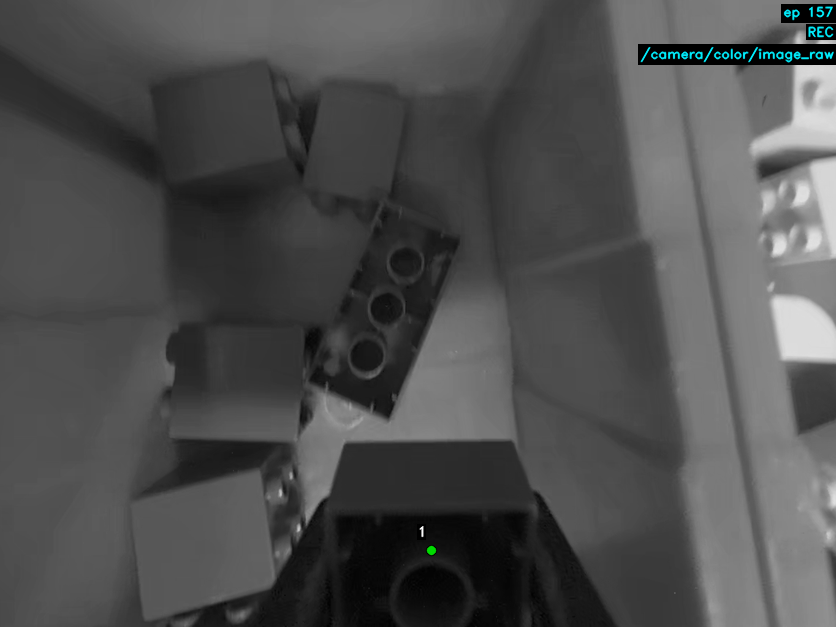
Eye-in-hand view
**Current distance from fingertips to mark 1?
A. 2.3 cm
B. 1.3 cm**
A.

